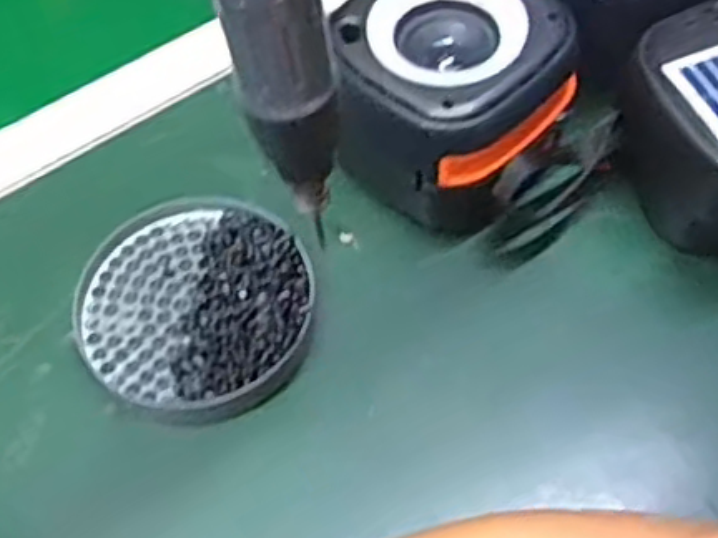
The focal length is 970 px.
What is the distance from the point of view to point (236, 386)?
0.435 m

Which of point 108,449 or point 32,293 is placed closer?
point 108,449

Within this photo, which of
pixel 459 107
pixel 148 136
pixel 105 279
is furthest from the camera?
pixel 148 136

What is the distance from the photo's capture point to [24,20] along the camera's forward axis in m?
1.077

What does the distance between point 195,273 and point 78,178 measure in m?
0.106

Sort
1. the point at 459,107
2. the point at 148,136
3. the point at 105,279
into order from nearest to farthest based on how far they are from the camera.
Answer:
the point at 459,107 < the point at 105,279 < the point at 148,136

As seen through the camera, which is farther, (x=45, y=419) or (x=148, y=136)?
(x=148, y=136)

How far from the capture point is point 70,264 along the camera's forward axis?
19.48 inches

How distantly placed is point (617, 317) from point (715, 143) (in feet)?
0.332

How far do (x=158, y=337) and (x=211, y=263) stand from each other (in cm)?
4.6

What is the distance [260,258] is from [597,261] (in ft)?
0.554

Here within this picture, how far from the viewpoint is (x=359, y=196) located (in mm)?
507

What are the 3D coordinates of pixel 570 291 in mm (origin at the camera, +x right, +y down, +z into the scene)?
(105, 11, 487)

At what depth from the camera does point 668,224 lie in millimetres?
486

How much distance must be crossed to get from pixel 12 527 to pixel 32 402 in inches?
2.35

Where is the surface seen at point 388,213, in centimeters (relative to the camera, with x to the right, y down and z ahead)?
(1.5, -2.9, 50.1)

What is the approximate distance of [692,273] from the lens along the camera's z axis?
0.482 meters

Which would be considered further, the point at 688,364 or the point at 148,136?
the point at 148,136

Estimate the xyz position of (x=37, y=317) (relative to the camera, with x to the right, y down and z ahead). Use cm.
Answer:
(-16.1, 2.4, 48.0)

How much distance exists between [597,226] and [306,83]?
0.247m

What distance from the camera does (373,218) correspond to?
500mm

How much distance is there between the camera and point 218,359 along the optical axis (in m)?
0.443

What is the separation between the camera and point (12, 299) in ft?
1.595
